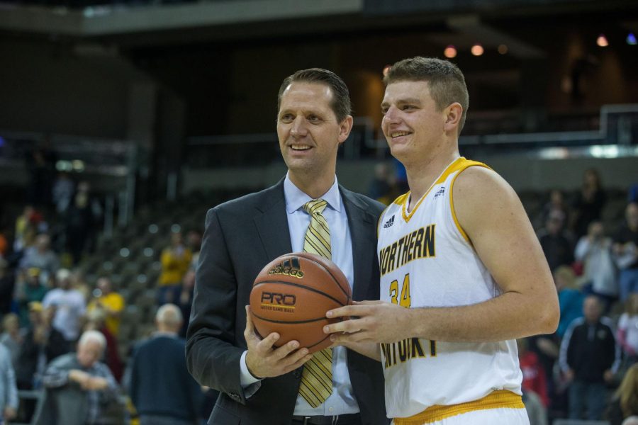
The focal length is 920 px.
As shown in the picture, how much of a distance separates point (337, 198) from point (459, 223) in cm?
89

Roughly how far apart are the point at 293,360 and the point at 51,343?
8.96 meters

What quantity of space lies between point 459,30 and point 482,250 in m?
14.5

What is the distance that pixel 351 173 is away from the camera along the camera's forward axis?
17562mm

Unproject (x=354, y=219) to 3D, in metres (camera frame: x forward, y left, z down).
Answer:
(3.82, -0.15, 0.03)

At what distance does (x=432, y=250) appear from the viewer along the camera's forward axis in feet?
10.3

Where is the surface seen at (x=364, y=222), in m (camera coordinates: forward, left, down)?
(3.84, -0.19, 0.04)

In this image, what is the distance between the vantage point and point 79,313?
42.6ft

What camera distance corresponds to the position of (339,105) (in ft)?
12.4

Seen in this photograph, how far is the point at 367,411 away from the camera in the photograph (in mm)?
3506

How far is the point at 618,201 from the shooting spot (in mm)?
13969

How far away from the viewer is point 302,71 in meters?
3.71

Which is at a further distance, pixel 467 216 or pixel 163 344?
pixel 163 344

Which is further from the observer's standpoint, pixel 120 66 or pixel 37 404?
pixel 120 66

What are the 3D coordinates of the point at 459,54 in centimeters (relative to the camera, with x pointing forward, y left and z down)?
(2073, -317, -357)

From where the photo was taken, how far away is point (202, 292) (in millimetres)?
3555

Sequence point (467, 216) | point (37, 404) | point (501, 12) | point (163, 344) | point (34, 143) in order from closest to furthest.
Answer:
1. point (467, 216)
2. point (163, 344)
3. point (37, 404)
4. point (501, 12)
5. point (34, 143)

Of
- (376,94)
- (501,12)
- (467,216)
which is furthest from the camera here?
(376,94)

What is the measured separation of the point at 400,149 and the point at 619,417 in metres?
4.54

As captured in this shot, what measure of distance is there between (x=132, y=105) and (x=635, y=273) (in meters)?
13.8

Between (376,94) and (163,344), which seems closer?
(163,344)

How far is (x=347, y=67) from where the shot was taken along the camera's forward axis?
2161 cm

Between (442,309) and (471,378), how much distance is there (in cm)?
27
